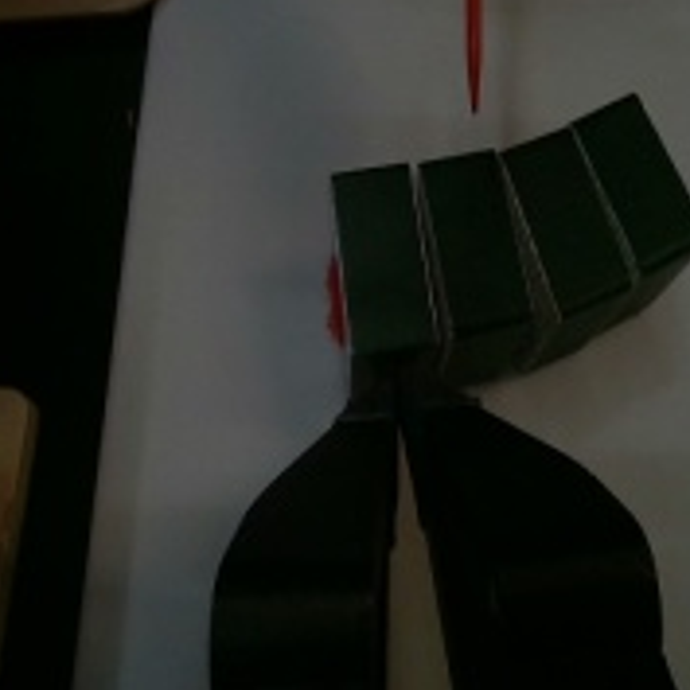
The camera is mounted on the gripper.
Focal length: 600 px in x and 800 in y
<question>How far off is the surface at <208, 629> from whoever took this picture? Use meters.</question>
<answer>0.152 m, roughly.</answer>
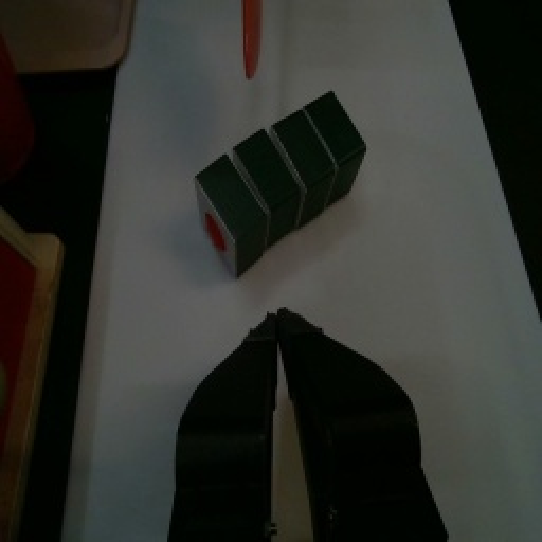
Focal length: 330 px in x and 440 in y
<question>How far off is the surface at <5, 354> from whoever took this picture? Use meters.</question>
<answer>0.150 m, roughly.</answer>
